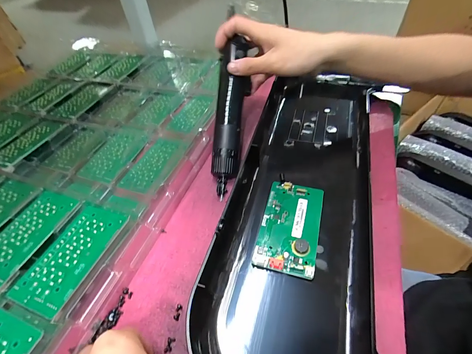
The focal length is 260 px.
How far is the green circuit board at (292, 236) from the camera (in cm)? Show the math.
Edge pixels: (303, 186), (282, 273)
Real size across the view ≈ 9.6 cm
Apparent size = √((303 − 282)² + (273 − 186)²) = 89 px
Distance = focal length × real size ÷ apparent size = 260 × 9.6 ÷ 89 = 28.0 cm
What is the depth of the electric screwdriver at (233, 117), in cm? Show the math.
Edge pixels: (237, 35), (221, 200)
Real size across the view ≈ 21.8 cm
Apparent size = √((237 − 221)² + (200 − 35)²) = 166 px
Distance = focal length × real size ÷ apparent size = 260 × 21.8 ÷ 166 = 34.1 cm
